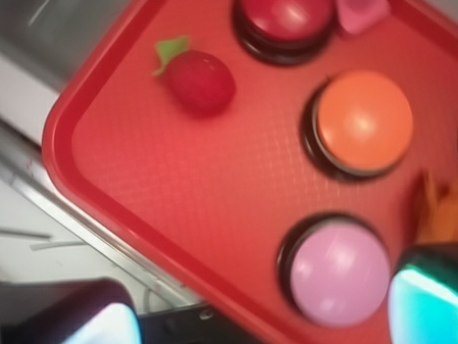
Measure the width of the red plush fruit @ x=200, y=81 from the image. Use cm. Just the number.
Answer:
5.1
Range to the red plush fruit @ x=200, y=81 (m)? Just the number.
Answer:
0.230
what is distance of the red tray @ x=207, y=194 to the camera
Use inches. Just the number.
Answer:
10.4
